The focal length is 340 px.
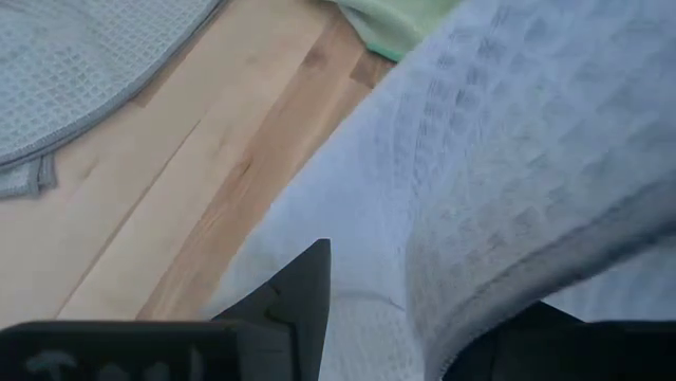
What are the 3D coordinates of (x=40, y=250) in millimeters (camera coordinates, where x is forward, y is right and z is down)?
(232, -206, 39)

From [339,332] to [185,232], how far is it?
0.132m

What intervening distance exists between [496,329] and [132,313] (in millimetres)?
244

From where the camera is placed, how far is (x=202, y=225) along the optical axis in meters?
0.253

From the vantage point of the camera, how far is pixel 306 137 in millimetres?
289

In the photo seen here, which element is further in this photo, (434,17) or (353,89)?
(434,17)

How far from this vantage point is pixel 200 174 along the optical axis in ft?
0.870

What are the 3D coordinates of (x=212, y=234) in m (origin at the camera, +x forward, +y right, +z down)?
(0.252, -0.095, 0.031)

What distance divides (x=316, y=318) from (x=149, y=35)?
12.17 inches

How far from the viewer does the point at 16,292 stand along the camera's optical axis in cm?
22.2

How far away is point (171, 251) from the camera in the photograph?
0.801ft

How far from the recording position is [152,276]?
0.237 meters

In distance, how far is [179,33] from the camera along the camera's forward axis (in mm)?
293

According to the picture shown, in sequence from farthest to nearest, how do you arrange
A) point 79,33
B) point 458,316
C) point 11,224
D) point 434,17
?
point 434,17, point 79,33, point 11,224, point 458,316

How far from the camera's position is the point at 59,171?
0.250 meters

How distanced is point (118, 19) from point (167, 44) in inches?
1.76

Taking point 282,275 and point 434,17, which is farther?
point 434,17

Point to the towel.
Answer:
(464, 264)
